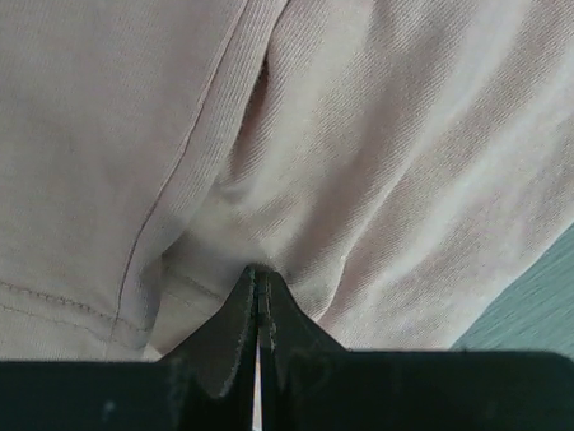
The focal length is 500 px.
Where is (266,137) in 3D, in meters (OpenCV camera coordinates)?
(-0.005, -0.019, 0.121)

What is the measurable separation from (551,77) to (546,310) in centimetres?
10.2

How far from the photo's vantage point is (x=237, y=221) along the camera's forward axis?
13.6 cm

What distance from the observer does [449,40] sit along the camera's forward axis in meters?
0.12

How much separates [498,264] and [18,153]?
14.1 cm

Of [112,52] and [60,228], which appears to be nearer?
[112,52]

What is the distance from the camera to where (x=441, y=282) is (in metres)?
0.16

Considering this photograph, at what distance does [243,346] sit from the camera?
89 mm

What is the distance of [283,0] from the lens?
0.346 ft

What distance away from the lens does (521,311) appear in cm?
19.1

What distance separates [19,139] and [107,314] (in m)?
0.06

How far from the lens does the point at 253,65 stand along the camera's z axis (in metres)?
0.11

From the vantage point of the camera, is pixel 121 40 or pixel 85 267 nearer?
pixel 121 40

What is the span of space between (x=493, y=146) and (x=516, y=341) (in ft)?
0.33

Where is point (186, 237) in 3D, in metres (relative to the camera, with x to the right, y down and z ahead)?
(-0.028, 0.006, 0.136)

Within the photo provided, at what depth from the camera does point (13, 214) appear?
0.409ft

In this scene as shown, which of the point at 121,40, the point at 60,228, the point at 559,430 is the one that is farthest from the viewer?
the point at 60,228

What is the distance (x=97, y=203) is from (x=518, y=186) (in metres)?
0.12

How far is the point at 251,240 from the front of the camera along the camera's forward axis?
0.14 m

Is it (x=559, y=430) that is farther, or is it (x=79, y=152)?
(x=79, y=152)

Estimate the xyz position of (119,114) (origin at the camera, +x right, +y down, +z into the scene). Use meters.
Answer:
(-0.039, -0.024, 0.115)

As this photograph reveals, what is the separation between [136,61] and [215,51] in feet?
0.06

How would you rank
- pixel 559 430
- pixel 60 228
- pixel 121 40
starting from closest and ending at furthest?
pixel 559 430 < pixel 121 40 < pixel 60 228
